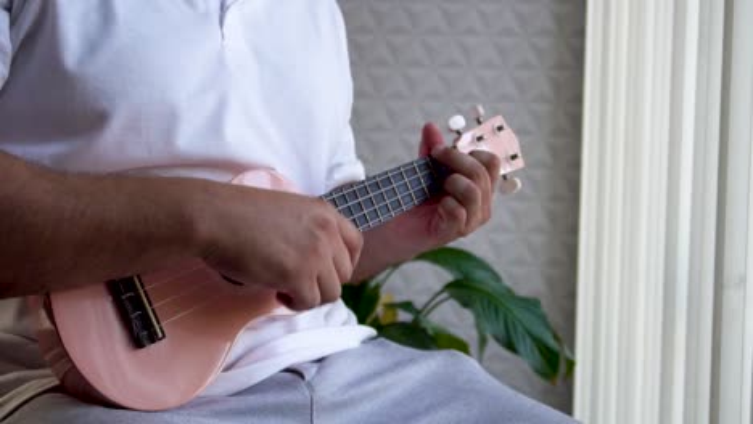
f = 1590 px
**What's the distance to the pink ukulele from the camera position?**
1.58 m

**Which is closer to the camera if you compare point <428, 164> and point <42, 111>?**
point <42, 111>

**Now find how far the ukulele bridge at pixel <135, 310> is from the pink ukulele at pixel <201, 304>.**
0.08 m

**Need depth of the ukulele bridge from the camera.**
1.53 m

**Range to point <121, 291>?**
1.52 m

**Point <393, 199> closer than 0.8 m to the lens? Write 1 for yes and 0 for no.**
0

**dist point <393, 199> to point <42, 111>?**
0.40 m

